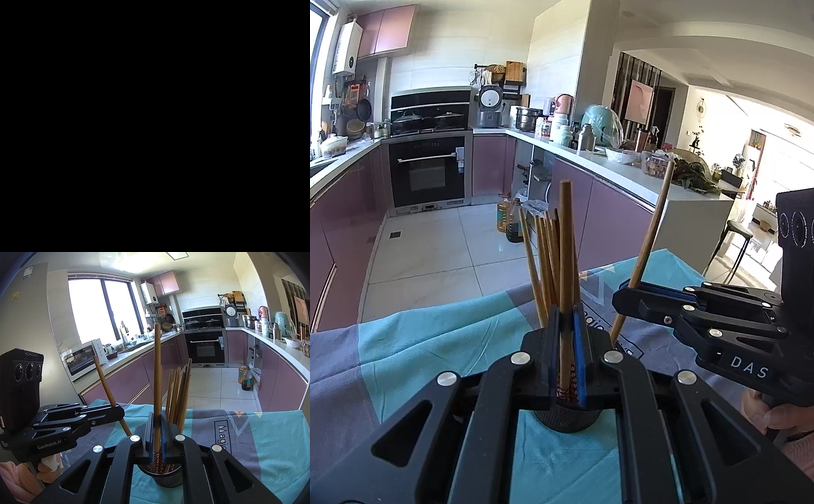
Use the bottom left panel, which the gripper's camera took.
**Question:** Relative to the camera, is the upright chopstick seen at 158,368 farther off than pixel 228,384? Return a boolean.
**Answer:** false

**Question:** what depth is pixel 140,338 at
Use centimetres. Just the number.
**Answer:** 207.7

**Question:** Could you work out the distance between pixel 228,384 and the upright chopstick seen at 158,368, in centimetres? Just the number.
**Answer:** 188.0

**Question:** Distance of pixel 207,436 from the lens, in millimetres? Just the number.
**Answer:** 258

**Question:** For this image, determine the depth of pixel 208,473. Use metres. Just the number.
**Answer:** 0.055

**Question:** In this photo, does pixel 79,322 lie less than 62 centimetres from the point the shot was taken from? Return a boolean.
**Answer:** false

